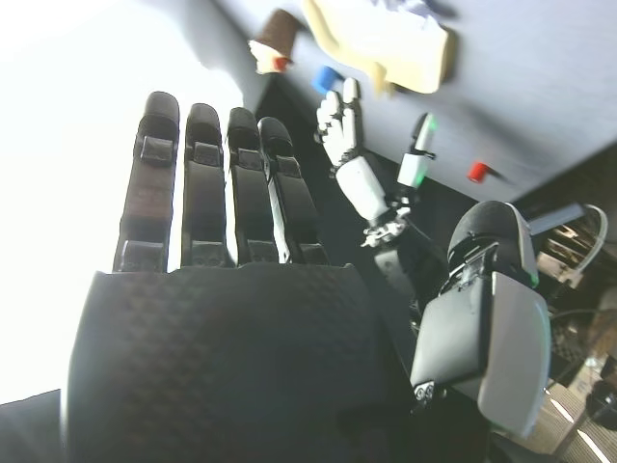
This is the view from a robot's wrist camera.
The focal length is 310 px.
Prompt: which one closer to camera, the point at (x=446, y=49) or the point at (x=355, y=46)?
Response: the point at (x=446, y=49)

Prompt: What depth would a depth sensor at the camera report for the point at (x=44, y=153)? Roughly is fine.
Response: 402 mm

Prompt: whats closer to the camera the point at (x=76, y=15) or the point at (x=111, y=107)
Response: the point at (x=76, y=15)

